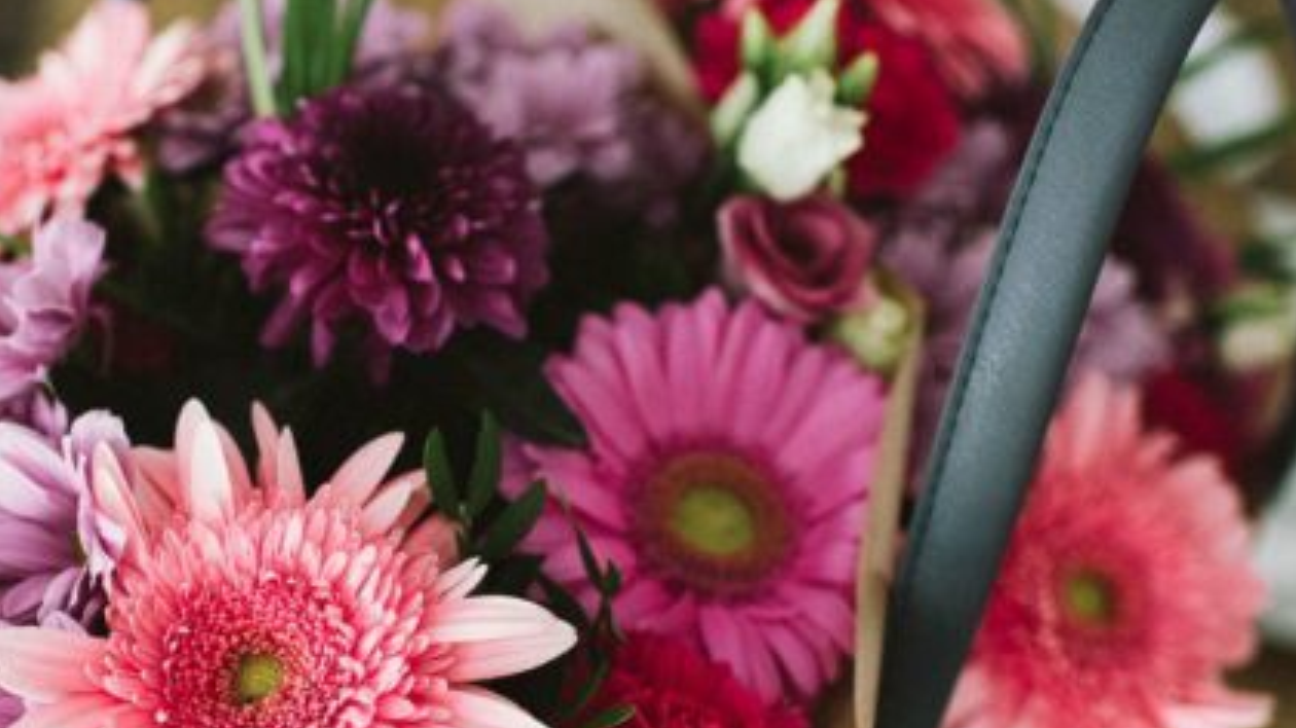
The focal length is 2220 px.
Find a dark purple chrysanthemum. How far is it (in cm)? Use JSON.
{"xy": [384, 220], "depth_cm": 45.6}
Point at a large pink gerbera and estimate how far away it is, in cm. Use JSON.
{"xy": [285, 717], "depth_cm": 41.6}
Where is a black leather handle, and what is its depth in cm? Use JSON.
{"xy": [1069, 269], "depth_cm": 40.1}
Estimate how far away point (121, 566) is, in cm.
42.1
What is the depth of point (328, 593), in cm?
42.0
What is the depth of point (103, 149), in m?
0.497
